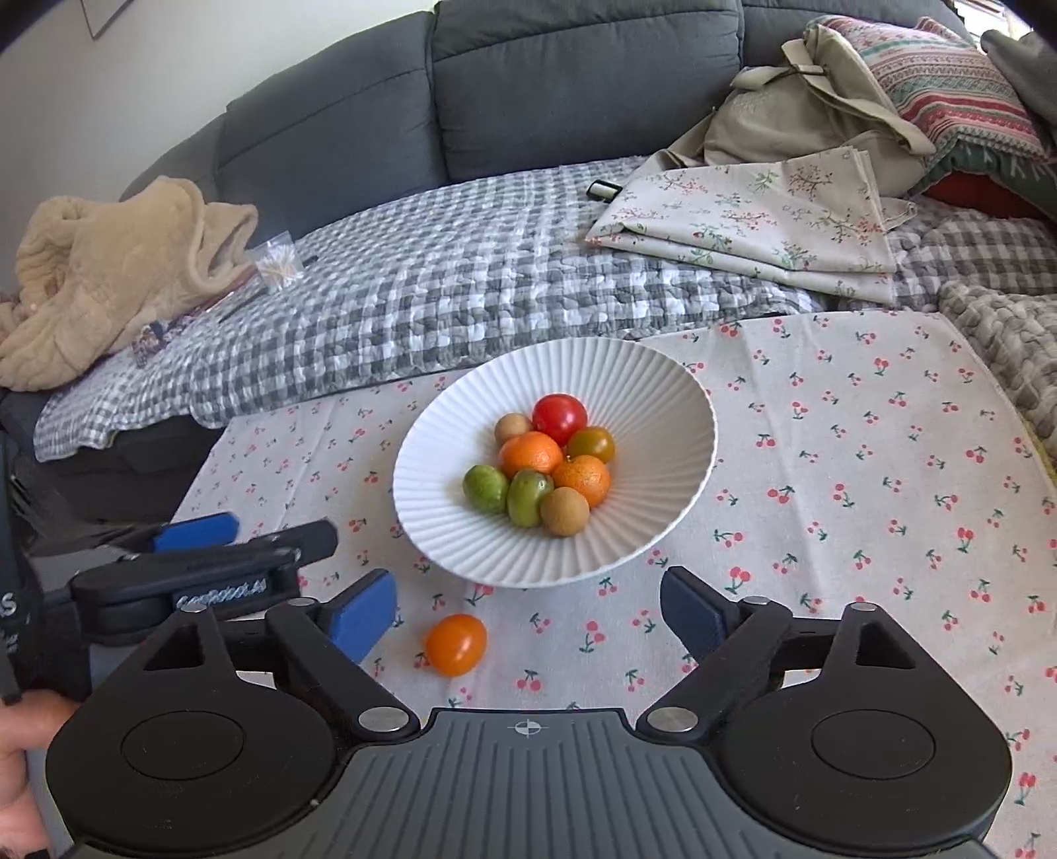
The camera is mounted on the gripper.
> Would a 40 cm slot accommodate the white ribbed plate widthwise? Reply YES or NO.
YES
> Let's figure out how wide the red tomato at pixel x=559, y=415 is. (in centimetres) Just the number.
3.3
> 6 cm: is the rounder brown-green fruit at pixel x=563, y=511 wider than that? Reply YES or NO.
NO
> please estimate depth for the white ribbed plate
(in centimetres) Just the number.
34.7
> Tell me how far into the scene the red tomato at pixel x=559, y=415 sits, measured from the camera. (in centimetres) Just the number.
33.4
